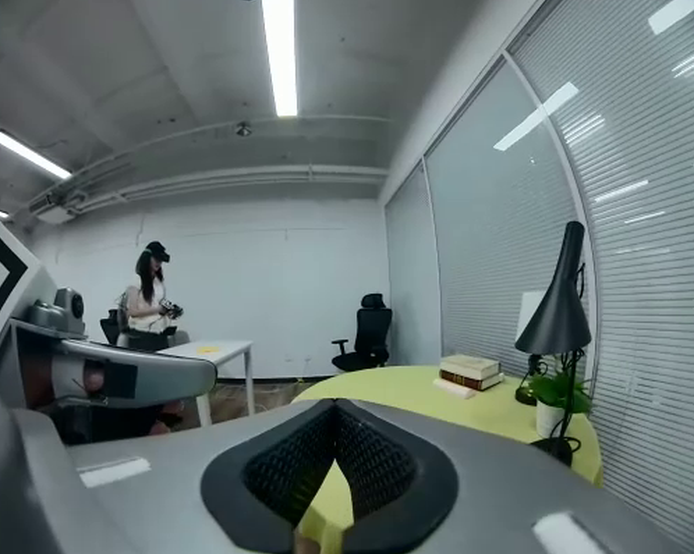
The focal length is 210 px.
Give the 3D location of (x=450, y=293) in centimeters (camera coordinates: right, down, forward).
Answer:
(77.7, 11.3, 148.7)

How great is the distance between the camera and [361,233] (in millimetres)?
3017

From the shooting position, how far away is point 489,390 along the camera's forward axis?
68.2 cm

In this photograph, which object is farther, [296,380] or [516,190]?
[296,380]

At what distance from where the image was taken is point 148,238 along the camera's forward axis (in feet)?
8.36

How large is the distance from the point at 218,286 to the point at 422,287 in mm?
2620

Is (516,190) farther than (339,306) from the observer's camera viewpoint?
No

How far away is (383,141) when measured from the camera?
270.7cm

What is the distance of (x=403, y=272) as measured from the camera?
2348 mm

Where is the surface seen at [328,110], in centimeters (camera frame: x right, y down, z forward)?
(-23.7, -234.2, 254.1)

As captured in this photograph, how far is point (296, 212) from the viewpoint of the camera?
9.656 ft

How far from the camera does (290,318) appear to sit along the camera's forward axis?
2738 millimetres

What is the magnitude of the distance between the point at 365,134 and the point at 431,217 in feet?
5.79

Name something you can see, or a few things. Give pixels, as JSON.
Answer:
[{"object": "small green plant", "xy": [560, 390]}]

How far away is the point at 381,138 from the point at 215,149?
2.50 metres

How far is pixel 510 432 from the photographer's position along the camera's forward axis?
1.310 feet

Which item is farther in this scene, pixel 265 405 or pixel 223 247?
pixel 223 247

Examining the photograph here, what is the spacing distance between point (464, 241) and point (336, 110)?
8.496 feet
